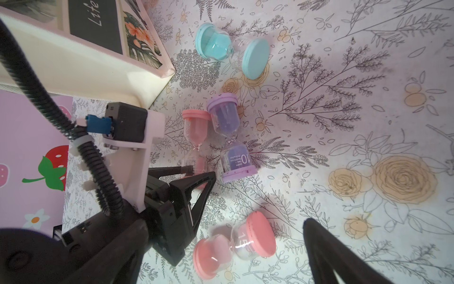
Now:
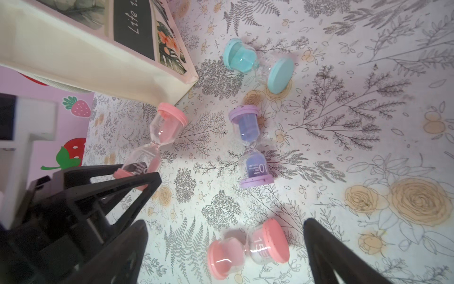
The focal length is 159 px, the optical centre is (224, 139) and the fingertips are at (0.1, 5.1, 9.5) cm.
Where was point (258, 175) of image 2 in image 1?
[241, 166]
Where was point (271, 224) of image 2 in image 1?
[255, 217]
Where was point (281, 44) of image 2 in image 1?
[256, 26]
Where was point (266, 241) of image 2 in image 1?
[249, 236]
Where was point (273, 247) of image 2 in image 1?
[256, 241]
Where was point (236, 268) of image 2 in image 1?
[225, 265]
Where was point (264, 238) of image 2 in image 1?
[247, 233]
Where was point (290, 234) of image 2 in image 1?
[277, 226]
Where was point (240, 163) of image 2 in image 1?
[222, 156]
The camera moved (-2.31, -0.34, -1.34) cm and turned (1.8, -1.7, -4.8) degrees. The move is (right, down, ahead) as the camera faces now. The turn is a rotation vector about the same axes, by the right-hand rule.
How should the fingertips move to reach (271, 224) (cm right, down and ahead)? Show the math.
Match in image 1: (255, 217)
Lens distortion: small
Without the rotation = (255, 217) rotated by (-1.8, 1.7, 4.8) degrees = (253, 226)
Shift in x = 253 - 271 = -18 px
Pixels from centre = 253 - 224 = 29 px
Depth = (focal length · move right - pixels from centre · move ahead) / shift = (159 · (-2.31) - 29 · (-1.34)) / (-18) = (-367.29 - (-38.86)) / (-18) = -328.43 / (-18) = 18.2 cm
Right of the camera ≈ 5.5 cm
Down from the camera ≈ 9.1 cm
Offset = (right, down, depth) - fingertips = (5.5, 9.1, 18.2) - (0.1, 5.1, 9.5) = (5.4, 4.0, 8.7) cm
Between the fingers? no
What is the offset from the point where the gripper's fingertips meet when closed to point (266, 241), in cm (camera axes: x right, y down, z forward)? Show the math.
Match in image 1: (249, 236)
Lens distortion: small
Without the rotation = (249, 236) rotated by (-1.8, 1.7, 4.8) degrees = (246, 245)
Shift in x = 246 - 266 = -20 px
Pixels from centre = 246 - 224 = 22 px
Depth = (focal length · move right - pixels from centre · move ahead) / shift = (159 · (-2.31) - 22 · (-1.34)) / (-20) = (-367.29 - (-29.48)) / (-20) = -337.81 / (-20) = 16.9 cm
Right of the camera ≈ 4.5 cm
Down from the camera ≈ 10.2 cm
Offset = (right, down, depth) - fingertips = (4.5, 10.2, 16.9) - (0.1, 5.1, 9.5) = (4.4, 5.1, 7.4) cm
Between the fingers? no
